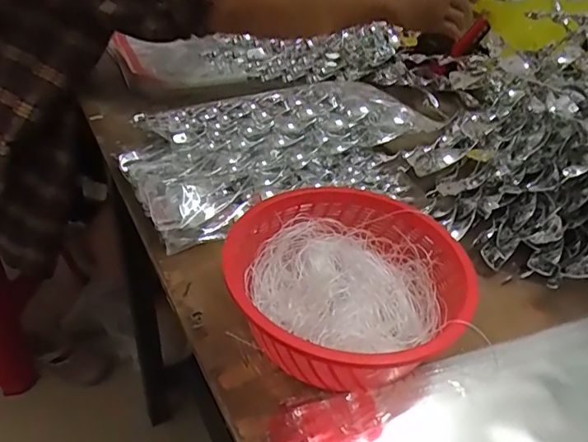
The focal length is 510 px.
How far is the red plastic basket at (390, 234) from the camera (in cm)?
39.5
